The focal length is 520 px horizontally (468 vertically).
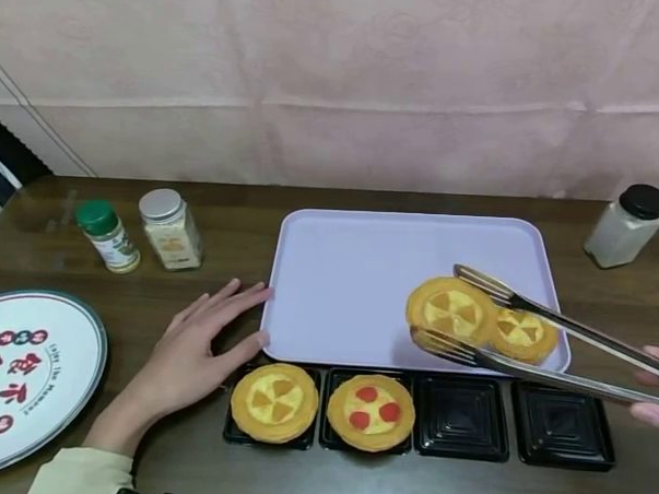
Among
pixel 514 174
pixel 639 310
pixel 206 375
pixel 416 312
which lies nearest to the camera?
pixel 416 312

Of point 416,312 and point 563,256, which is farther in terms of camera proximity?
point 563,256

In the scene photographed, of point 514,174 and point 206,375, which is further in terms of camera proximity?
point 514,174

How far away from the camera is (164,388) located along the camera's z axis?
437mm

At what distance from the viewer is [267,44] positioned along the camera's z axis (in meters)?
0.470

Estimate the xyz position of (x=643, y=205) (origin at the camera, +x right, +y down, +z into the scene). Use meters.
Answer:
(0.308, -0.045, 0.504)

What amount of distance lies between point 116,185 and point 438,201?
428 mm

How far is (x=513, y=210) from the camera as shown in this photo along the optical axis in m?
0.655

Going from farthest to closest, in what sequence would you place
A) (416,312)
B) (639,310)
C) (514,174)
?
1. (514,174)
2. (639,310)
3. (416,312)

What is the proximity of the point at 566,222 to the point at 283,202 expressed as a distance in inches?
13.99

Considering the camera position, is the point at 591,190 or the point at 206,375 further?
the point at 591,190

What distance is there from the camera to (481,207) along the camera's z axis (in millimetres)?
662

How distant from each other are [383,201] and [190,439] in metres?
0.376

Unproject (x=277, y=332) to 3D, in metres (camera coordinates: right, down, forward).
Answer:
(-0.052, 0.096, 0.532)

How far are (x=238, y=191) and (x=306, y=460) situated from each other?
380mm

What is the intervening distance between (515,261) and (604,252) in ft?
0.312

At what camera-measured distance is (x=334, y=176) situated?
655mm

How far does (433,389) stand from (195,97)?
0.400 metres

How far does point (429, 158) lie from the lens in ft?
1.985

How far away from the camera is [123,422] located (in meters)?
0.418

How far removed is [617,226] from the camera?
53.4 cm

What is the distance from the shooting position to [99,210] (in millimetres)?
528

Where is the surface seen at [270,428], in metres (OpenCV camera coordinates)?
(-0.049, 0.167, 0.440)
